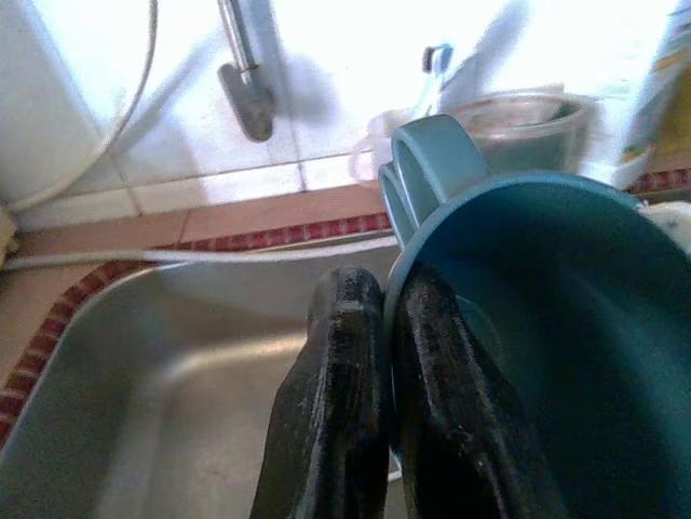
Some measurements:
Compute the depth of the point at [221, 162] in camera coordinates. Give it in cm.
45.5cm.

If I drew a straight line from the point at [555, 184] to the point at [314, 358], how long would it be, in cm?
5.0cm.

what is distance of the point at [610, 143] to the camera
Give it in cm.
38.3cm.

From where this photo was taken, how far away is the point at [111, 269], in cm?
42.1cm.

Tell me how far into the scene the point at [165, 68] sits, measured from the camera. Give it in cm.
38.7cm.

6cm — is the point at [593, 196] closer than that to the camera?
No.

